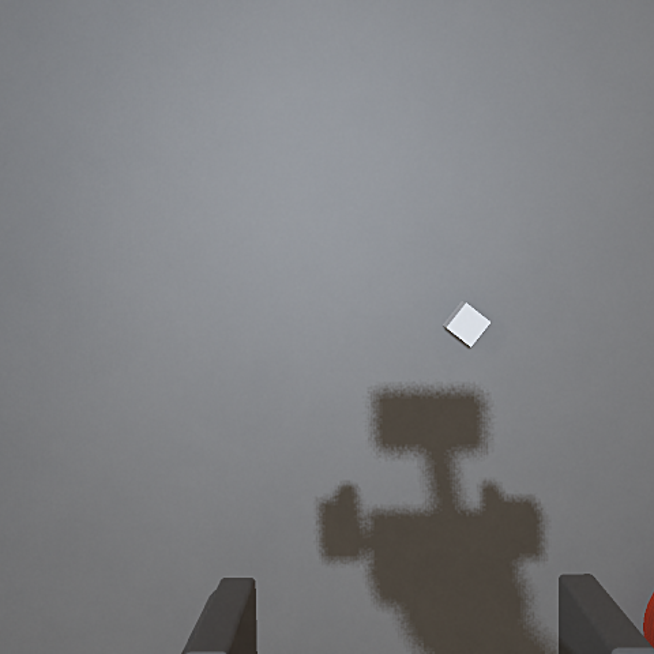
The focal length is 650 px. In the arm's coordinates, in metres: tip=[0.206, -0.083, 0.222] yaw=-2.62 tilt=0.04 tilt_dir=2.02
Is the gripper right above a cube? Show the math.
Cube: at (466, 323)
Spot straight below the gripper: (376, 393)
Error right in the image ≈ 0.053 m
Error up in the image ≈ 0.044 m
Image right, in the arm's axes = (cos(yaw), sin(yaw)) = (cos(-2.62), sin(-2.62)) = (-0.867, -0.498)
Image up, in the arm's axes = (-sin(yaw), cos(yaw)) = (0.498, -0.867)
Move = error right * image right + error up * image up = 0.053 * (-0.867, -0.498) + 0.044 * (0.498, -0.867) = (-0.024, -0.065) m
Goal = tip + move = (0.206, -0.083) + (-0.024, -0.065) = (0.182, -0.148) m
Distance to move = sqrt((-0.024)^2 + (-0.065)^2) = 0.069 m
Lined up (within 0.02 m)? 0.069 >= 0.02, so no
